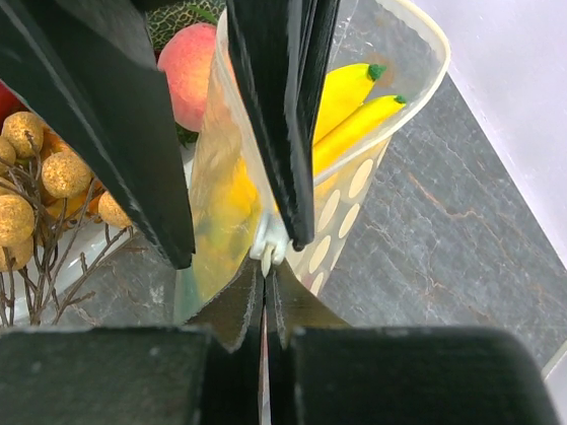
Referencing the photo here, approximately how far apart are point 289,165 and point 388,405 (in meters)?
0.063

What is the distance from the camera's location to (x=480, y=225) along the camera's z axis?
0.522 meters

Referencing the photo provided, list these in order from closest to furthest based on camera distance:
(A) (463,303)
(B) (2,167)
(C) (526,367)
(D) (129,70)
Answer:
(C) (526,367), (D) (129,70), (B) (2,167), (A) (463,303)

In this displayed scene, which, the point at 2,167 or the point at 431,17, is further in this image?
the point at 431,17

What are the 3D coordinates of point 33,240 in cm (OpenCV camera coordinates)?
(-13.7, 1.6, 21.2)

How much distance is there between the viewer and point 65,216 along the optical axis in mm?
226

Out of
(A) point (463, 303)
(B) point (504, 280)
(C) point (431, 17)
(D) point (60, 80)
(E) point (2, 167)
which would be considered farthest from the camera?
(C) point (431, 17)

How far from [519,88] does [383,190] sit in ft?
0.798

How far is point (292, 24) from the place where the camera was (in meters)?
0.071

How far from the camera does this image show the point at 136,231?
0.785ft

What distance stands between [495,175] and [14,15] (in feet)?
1.968

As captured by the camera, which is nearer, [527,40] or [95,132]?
[95,132]

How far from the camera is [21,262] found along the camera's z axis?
0.664 feet

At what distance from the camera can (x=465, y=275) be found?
1.610ft

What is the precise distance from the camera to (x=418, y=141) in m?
0.517

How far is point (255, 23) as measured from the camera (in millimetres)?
70

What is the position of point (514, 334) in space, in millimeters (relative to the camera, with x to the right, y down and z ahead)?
(286, 151, 499)

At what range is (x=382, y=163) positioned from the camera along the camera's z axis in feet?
1.587

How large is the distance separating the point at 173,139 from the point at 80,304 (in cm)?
26.3

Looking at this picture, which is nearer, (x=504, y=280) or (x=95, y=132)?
(x=95, y=132)

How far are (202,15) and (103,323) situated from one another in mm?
253

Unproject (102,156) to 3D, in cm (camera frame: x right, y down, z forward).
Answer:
(-4.0, -1.2, 8.6)

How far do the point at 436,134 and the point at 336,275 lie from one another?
0.253m
